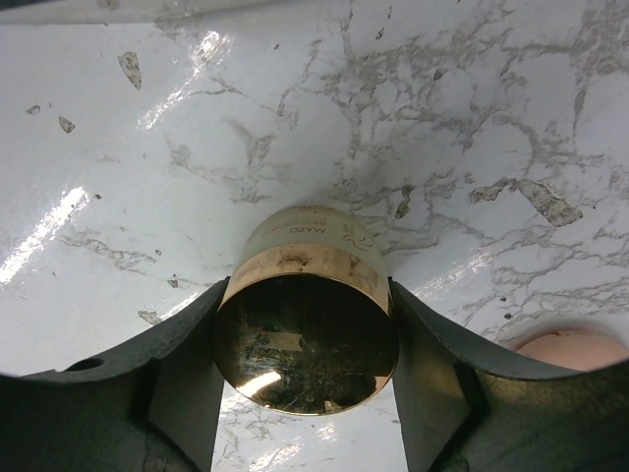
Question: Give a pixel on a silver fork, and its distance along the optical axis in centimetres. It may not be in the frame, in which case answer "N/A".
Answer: N/A

Question: How far off is the round gold tin from whoever took this picture? It may not be in the frame, in which case answer "N/A".
Answer: 11.3 centimetres

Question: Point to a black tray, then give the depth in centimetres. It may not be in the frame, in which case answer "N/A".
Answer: N/A

